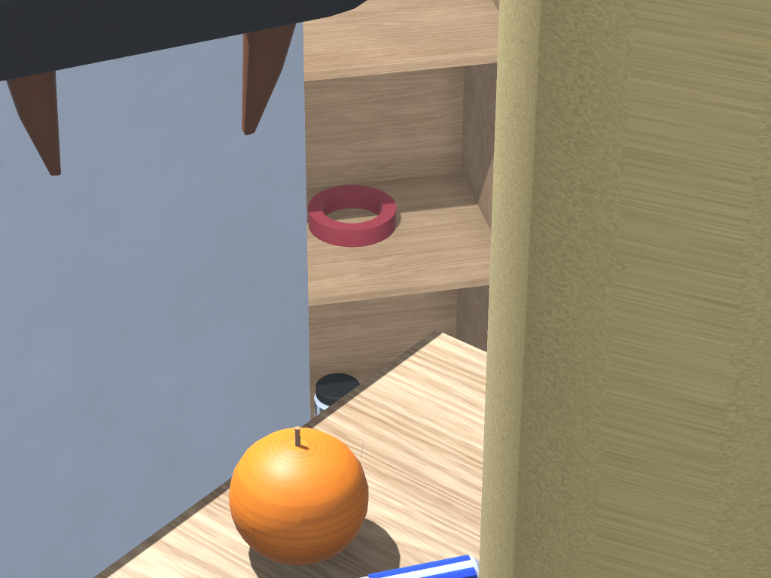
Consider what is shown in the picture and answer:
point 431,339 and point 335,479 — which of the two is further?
point 431,339

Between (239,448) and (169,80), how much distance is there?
0.872 ft

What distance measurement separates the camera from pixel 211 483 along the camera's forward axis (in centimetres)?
117.5

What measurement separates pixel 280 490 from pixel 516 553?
1.908 feet

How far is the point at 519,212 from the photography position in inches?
11.87

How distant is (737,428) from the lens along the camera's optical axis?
11.52 inches

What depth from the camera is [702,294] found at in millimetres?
282

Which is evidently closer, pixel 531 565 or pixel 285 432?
pixel 531 565

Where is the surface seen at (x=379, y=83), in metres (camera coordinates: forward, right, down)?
(2.455, -0.007, -0.256)

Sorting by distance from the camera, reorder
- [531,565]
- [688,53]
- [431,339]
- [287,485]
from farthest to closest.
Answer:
1. [431,339]
2. [287,485]
3. [531,565]
4. [688,53]

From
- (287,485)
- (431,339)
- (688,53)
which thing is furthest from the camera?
(431,339)

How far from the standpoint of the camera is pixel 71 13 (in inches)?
23.41

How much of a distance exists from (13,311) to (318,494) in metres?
0.191

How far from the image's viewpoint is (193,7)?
0.611 m

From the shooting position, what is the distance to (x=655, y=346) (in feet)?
0.951

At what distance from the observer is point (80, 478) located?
1.073m

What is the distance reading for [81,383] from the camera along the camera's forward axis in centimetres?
104.5

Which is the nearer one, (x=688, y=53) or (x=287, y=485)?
(x=688, y=53)

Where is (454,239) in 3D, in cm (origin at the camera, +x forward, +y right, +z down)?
(241.2, 8.4, -6.0)

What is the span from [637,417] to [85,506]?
81.9cm

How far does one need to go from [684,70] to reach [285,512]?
659 mm

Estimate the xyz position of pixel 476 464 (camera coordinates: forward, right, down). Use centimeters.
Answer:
(100.8, 4.7, 9.0)

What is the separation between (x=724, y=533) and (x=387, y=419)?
0.739 metres
